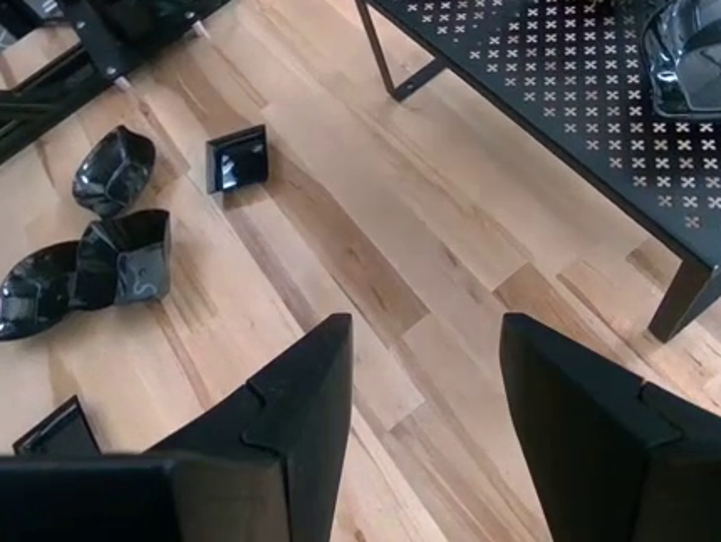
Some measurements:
To be level with the black perforated stand located at x=720, y=183, the gripper must still advance 16.5 cm.
The lateral move that lines the hand up with the black perforated stand located at x=720, y=183 is 15.6 cm right.
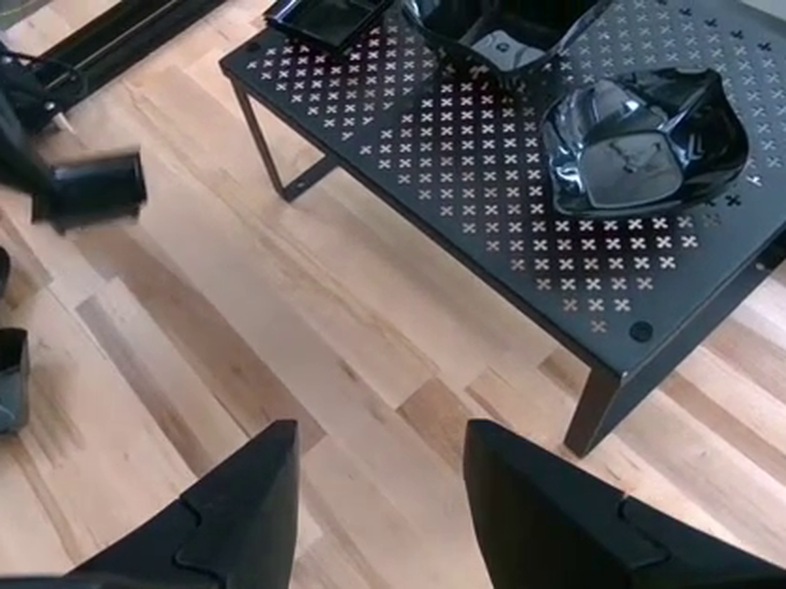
To be level with the black perforated stand located at x=627, y=284, the gripper must still advance 17.6 cm.
The lateral move that lines the hand up with the dark plate located at x=340, y=29 is 0.7 cm left.
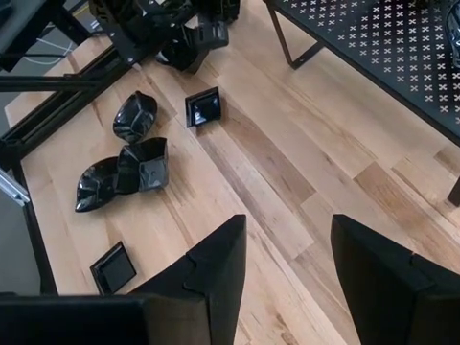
To be level with the small square black plate located at x=114, y=271, the gripper must still advance 27.6 cm.
The lateral move that lines the hand up with the small square black plate located at x=114, y=271 is 23.0 cm left.
